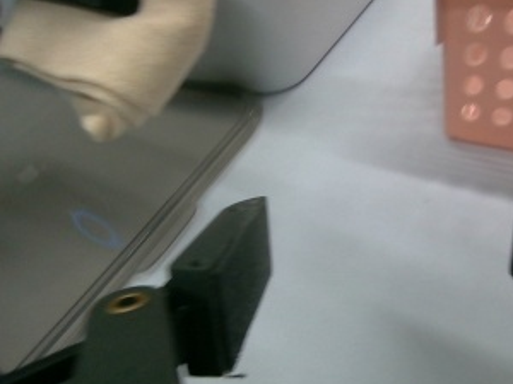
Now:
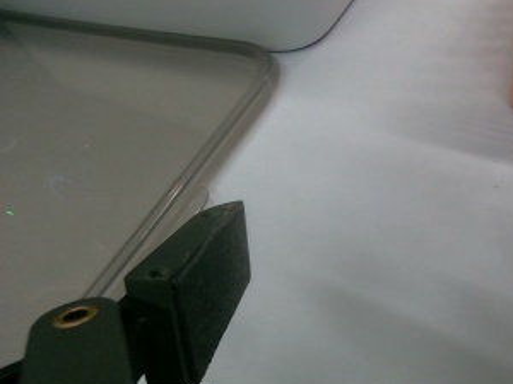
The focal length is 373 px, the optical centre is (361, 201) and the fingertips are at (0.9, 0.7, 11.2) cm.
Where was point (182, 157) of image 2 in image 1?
[176, 179]
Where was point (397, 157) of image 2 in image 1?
[353, 179]
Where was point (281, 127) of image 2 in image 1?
[259, 155]
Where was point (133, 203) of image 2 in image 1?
[134, 216]
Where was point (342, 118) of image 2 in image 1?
[311, 148]
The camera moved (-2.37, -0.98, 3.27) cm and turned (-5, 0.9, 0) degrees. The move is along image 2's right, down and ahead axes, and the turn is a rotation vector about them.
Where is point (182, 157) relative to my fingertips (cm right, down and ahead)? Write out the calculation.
Same point in image 1: (176, 179)
Lens distortion: small
With the camera's turn undone = (176, 179) rotated by (5, -0.9, 0) degrees = (167, 146)
Shift in x = 167 - 182 = -15 px
Pixels from centre = 167 - 361 = -194 px
Depth = (focal length · move right - pixels from centre · move ahead) / shift = (373 · (-2.37) - (-194) · 3.27) / (-15) = (-884.01 - (-634.38)) / (-15) = -249.63 / (-15) = 16.6 cm
Right of the camera = (x - centre x) · depth / focal length = (182 - 361) · 16.6 / 373 = -8.0 cm
Down from the camera = (y - centre y) · depth / focal length = (157 - 201) · 16.6 / 373 = -2.0 cm
From the fingertips = (right, down, depth) - fingertips = (-8.0, -2.0, 16.6) - (0.9, 0.7, 11.2) = (-8.9, -2.7, 5.4) cm
Between the fingers? no
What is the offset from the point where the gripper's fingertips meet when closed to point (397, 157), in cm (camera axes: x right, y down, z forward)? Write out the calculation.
Same point in image 1: (353, 179)
Lens distortion: small
With the camera's turn undone = (353, 179) rotated by (5, -0.9, 0) degrees = (347, 146)
Shift in x = 347 - 397 = -50 px
Pixels from centre = 347 - 361 = -14 px
Depth = (focal length · move right - pixels from centre · move ahead) / shift = (373 · (-2.37) - (-14) · 3.27) / (-50) = (-884.01 - (-45.78)) / (-50) = -838.23 / (-50) = 16.8 cm
Right of the camera = (x - centre x) · depth / focal length = (397 - 361) · 16.8 / 373 = 1.6 cm
Down from the camera = (y - centre y) · depth / focal length = (157 - 201) · 16.8 / 373 = -2.0 cm
From the fingertips = (right, down, depth) - fingertips = (1.6, -2.0, 16.8) - (0.9, 0.7, 11.2) = (0.7, -2.7, 5.6) cm
Between the fingers? no
